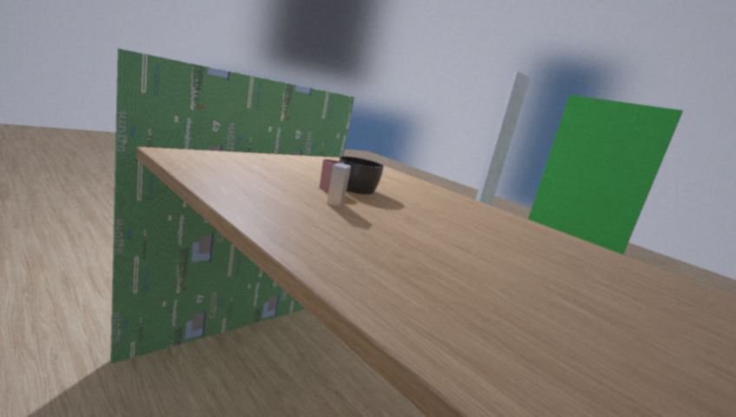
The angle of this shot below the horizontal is 16 deg.
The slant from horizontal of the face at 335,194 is 90 deg.
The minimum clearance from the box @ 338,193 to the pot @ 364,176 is 10cm.
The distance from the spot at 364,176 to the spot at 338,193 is 14cm.
